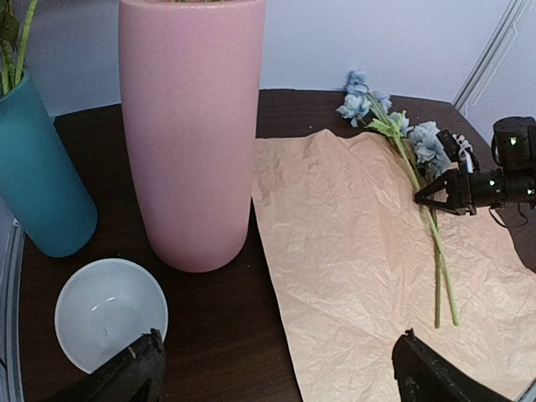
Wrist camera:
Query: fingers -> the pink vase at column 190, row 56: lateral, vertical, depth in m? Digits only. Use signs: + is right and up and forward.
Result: (-0.045, 0.105, 0.081)
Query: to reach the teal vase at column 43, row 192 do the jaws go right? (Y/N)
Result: N
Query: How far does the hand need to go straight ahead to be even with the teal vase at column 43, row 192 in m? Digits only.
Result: 0.129
